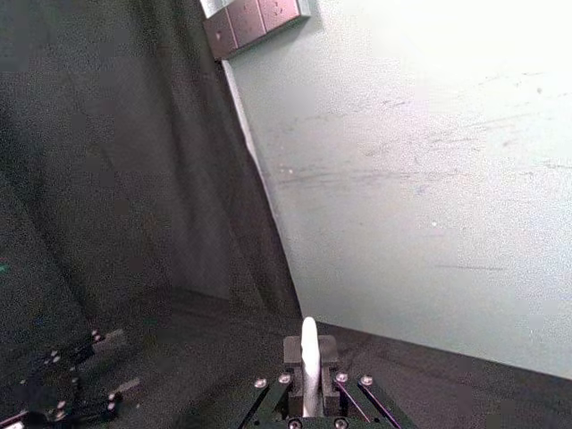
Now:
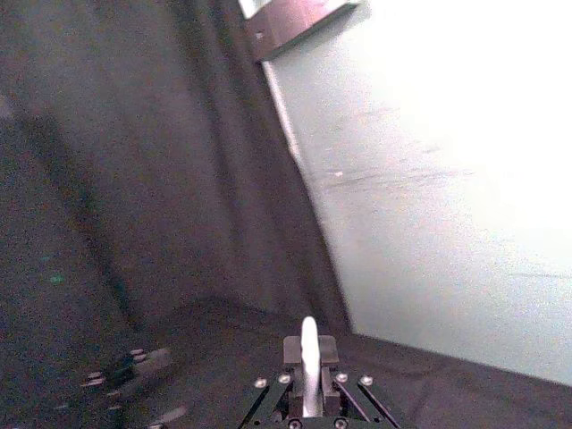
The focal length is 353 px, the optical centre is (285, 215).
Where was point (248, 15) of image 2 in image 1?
[207, 15]
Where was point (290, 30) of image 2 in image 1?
[248, 34]
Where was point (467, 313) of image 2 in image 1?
[401, 299]
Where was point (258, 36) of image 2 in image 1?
[217, 36]
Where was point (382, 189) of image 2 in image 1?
[329, 187]
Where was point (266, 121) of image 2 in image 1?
[224, 118]
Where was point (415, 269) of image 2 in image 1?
[357, 260]
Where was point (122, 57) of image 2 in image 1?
[80, 47]
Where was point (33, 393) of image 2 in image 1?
out of view
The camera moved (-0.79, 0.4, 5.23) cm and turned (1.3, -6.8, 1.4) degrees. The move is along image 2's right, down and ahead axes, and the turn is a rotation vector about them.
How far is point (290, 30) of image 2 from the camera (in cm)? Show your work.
Match in image 1: (248, 34)
Lens distortion: small
Corrected for the turn = (248, 34) rotated by (-1.3, 6.8, -1.4) degrees = (286, 45)
Shift in y = 45 - 30 = 15 px
Pixels from centre = 45 - 215 = -170 px
Depth = (focal length * move down - pixels from centre * move ahead) / shift = (353 * 0.4 - (-170) * 5.23) / 15 = (141.2 - (-889.1)) / 15 = 1030.3 / 15 = 68.7 cm
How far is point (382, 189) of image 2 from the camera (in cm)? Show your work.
Match in image 1: (329, 187)
Lens distortion: small
Corrected for the turn = (329, 187) rotated by (-1.3, 6.8, -1.4) degrees = (372, 193)
Shift in x = 372 - 382 = -10 px
Pixels from centre = 372 - 285 = 87 px
Depth = (focal length * move right - pixels from centre * move ahead) / shift = (353 * (-0.79) - 87 * 5.23) / (-10) = (-278.87 - 455.01) / (-10) = -733.88 / (-10) = 73.4 cm
